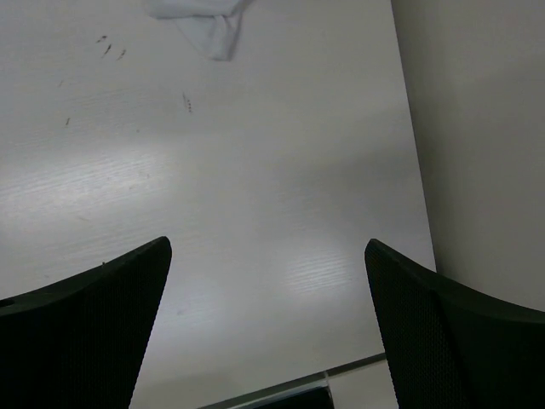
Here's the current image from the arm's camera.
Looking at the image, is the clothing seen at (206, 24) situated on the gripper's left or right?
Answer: Left
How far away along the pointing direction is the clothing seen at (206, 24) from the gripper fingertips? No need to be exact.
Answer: 10 inches
